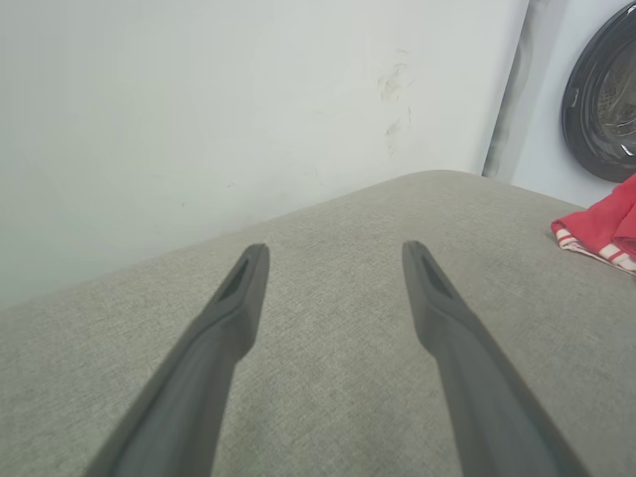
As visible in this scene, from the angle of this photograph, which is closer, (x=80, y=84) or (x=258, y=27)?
(x=80, y=84)

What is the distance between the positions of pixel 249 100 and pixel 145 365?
38.9cm

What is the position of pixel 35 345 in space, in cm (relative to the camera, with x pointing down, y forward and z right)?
(6.4, 21.1, -16.8)

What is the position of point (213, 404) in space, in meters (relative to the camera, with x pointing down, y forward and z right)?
(0.033, 0.070, -0.021)

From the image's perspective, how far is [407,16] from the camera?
1.957 ft

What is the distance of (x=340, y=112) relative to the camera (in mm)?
588

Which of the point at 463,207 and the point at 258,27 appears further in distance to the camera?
the point at 258,27

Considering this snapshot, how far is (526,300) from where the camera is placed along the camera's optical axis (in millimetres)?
234

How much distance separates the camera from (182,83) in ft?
1.361

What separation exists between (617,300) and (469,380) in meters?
0.270

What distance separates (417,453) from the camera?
14.8 cm

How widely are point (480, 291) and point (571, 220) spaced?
0.161 metres

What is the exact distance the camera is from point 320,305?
9.12 inches

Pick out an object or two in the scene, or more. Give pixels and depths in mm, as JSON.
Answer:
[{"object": "plain white wall", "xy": [187, 94], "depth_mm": 423}]

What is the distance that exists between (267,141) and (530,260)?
1.298ft

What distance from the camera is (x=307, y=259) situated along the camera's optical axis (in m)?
0.283

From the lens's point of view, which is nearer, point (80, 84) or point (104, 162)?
point (80, 84)

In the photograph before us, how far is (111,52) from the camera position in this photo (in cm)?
35.9
